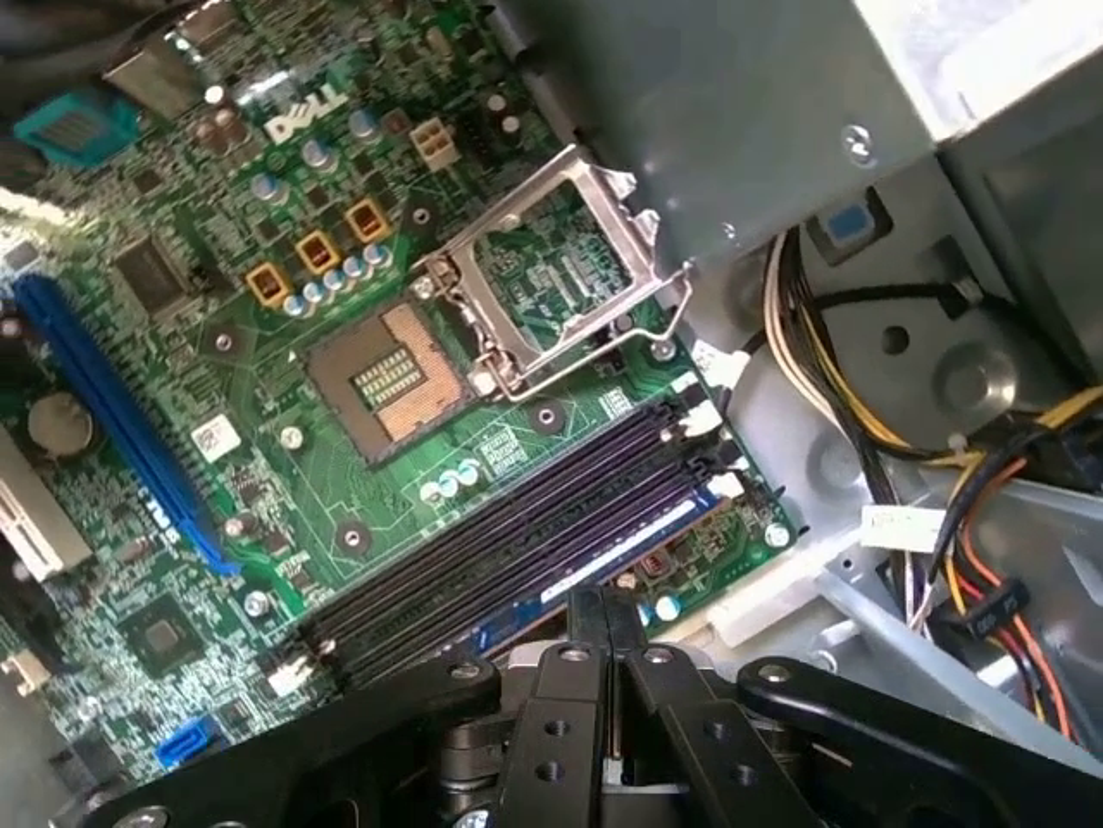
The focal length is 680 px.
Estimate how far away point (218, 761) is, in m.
0.085
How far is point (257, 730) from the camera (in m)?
0.228
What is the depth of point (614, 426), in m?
0.216
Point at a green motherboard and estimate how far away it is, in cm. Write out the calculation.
Position in the image: (200, 249)
Endpoints: (93, 168), (419, 542)
Span in the image = √((419 - 93)² + (542 - 168)²) = 496 px
Real span ≈ 15.7 cm
Depth = focal length × real span / span in the image = 680 × 15.7 / 496 = 21.5 cm
